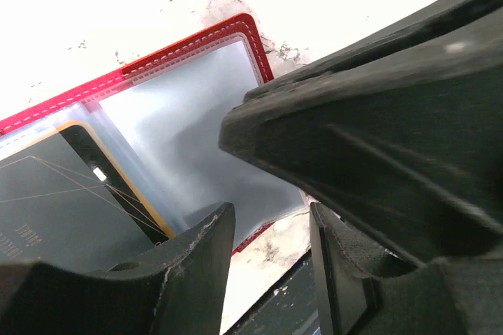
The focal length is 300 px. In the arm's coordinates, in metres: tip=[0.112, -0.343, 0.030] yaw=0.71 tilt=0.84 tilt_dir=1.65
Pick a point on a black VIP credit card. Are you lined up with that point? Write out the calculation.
Black VIP credit card: at (72, 218)
Where the gripper would land if it went straight down: (261, 202)
Offset right in the picture ~ -0.081 m
Offset up in the picture ~ 0.010 m (as if seen from straight overhead; perspective puts the point's pixel below the landing spot)
Picture right, in the arm's axes = (cos(yaw), sin(yaw)) = (cos(0.71), sin(0.71)) = (0.758, 0.652)
Picture up, in the arm's axes = (-sin(yaw), cos(yaw)) = (-0.652, 0.758)
Move = offset right * picture right + offset up * picture up = -0.081 * (0.758, 0.652) + 0.010 * (-0.652, 0.758) = (-0.068, -0.045) m
Goal = tip + move = (0.112, -0.343) + (-0.068, -0.045) = (0.044, -0.388) m
Distance to move = sqrt((-0.068)**2 + (-0.045)**2) = 0.082 m
Lined up (within 0.02 m)? 0.082 >= 0.02, so no
